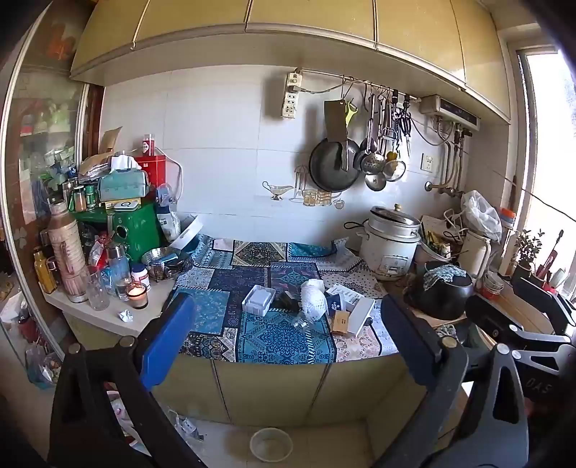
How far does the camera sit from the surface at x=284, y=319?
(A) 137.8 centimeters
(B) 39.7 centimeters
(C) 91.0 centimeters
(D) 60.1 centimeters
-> D
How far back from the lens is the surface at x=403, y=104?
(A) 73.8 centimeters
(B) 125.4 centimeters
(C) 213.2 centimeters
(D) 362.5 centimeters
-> A
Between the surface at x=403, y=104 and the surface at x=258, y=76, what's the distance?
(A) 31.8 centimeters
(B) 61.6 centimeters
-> B
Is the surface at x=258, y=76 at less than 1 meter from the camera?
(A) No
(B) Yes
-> B
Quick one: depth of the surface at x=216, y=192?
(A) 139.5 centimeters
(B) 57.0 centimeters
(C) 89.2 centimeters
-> C
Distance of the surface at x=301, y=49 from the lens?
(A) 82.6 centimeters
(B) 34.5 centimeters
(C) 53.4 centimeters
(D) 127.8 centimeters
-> C
